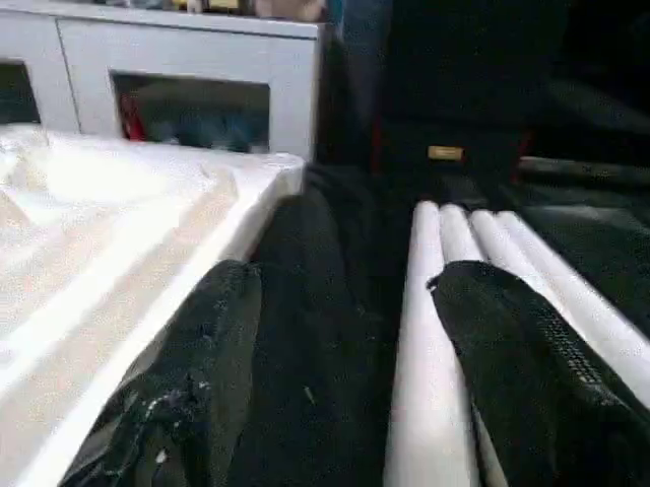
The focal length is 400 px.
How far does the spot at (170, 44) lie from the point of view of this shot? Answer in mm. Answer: 539 millimeters
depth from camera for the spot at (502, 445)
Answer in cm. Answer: 7.9 centimeters
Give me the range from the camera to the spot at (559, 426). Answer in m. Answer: 0.063 meters
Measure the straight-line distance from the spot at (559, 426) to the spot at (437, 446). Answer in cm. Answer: 9.6 centimeters
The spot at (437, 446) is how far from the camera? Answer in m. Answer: 0.147 meters
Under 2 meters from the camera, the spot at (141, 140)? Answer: Yes
